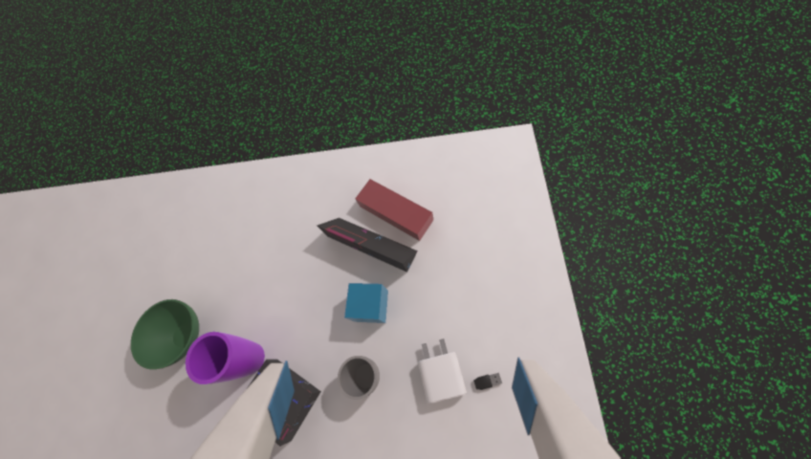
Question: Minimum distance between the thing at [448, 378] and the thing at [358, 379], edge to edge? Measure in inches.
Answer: 2 in

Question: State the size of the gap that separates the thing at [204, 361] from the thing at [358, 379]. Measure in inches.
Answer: 4 in

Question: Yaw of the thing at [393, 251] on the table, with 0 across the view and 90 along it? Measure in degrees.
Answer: 26°

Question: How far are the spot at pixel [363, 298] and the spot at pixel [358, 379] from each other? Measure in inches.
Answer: 4 in

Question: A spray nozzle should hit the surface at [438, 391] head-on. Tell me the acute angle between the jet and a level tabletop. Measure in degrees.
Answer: 90°

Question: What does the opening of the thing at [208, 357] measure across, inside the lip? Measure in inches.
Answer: 2 in

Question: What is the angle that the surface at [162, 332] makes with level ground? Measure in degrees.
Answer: 45°

